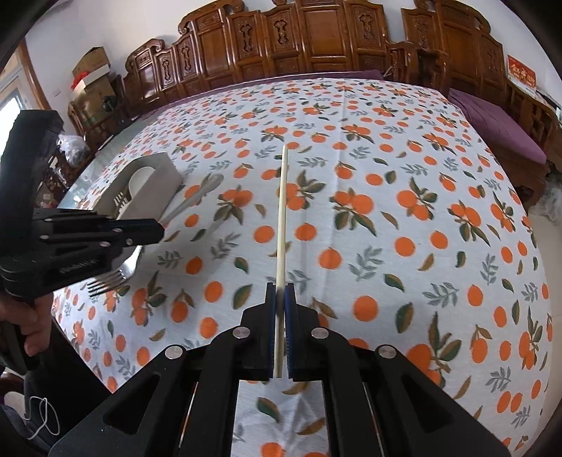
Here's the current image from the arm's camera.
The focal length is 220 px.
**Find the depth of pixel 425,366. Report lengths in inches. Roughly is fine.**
5

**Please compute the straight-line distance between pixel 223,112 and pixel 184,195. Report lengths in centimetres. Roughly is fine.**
31

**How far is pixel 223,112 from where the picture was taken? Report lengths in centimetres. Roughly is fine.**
47

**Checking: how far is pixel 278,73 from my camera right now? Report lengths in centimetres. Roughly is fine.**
101

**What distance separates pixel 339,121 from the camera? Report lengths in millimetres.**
329

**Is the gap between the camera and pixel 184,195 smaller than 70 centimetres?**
yes

